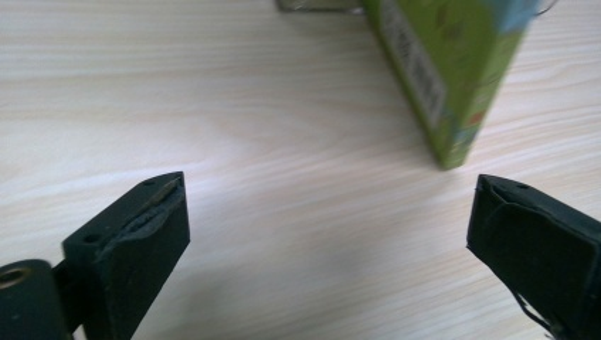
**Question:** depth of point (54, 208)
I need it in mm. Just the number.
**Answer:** 117

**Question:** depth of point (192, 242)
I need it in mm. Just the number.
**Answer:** 118

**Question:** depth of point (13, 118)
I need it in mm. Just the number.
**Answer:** 135

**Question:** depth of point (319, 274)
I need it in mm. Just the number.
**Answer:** 121

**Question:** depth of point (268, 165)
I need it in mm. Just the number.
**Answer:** 143

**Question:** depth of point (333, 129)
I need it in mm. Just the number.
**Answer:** 162

